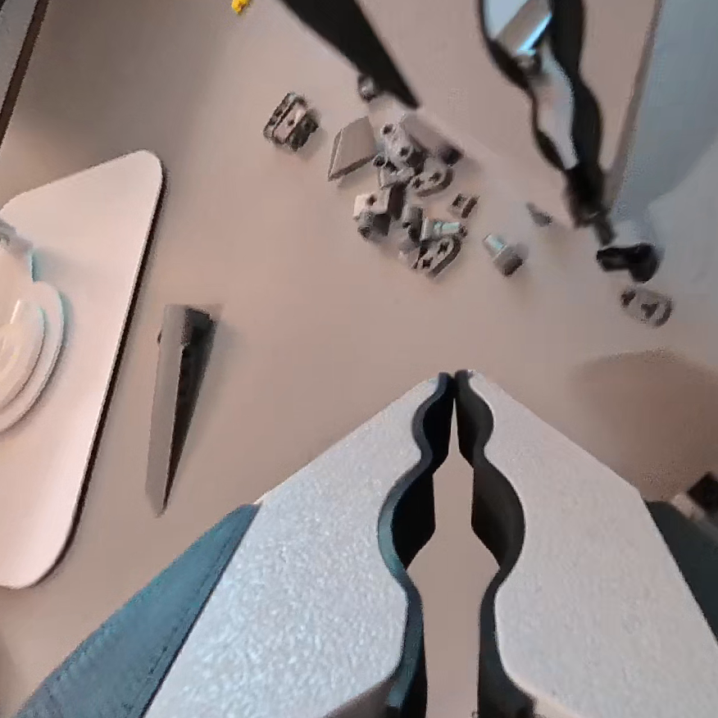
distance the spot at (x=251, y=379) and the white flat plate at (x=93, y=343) 4 inches
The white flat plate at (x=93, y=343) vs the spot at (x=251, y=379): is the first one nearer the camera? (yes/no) No
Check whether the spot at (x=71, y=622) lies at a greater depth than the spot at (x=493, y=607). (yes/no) Yes
